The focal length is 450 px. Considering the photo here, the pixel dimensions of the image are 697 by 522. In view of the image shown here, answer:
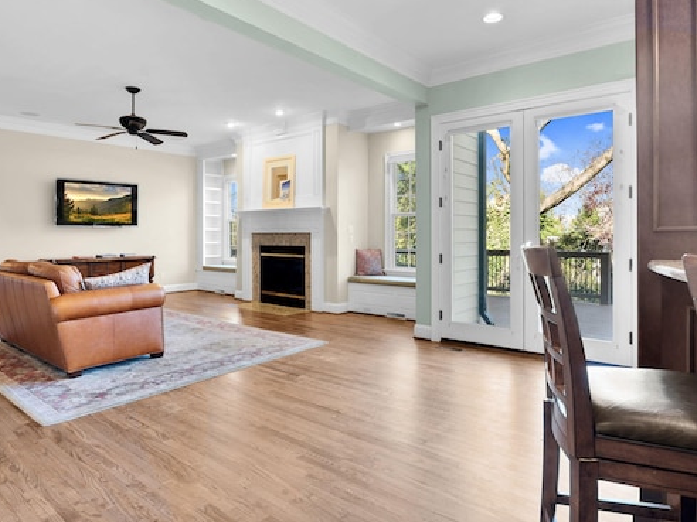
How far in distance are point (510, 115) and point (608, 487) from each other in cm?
323

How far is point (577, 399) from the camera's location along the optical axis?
1.05 m

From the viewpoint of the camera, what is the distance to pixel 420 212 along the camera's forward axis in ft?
16.0

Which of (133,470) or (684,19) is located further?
(133,470)

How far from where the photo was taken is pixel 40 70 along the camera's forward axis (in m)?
4.51

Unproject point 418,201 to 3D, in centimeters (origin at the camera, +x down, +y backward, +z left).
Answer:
(-65, -489, -75)

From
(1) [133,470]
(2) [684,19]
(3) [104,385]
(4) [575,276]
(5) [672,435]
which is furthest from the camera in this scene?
(4) [575,276]

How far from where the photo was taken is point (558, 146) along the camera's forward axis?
4.52m

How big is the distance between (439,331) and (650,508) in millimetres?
3380

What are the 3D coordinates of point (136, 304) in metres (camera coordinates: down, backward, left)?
(0.37, -3.77, 1.80)

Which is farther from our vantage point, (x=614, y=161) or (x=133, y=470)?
(x=614, y=161)

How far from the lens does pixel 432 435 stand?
2.54 metres

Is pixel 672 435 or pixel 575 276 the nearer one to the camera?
pixel 672 435

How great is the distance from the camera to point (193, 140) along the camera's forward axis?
321 inches

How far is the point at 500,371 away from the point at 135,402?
2.76 meters

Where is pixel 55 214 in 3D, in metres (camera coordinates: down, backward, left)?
(-0.74, -6.87, 4.60)

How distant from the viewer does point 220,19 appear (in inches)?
110

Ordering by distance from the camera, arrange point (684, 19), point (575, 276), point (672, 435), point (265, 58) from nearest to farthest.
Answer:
1. point (672, 435)
2. point (684, 19)
3. point (265, 58)
4. point (575, 276)

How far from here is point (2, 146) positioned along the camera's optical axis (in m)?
6.30

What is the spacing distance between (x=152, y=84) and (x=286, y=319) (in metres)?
3.29

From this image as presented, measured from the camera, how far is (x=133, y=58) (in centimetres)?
424

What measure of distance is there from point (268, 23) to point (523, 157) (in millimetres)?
2546

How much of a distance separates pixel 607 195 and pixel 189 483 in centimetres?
460
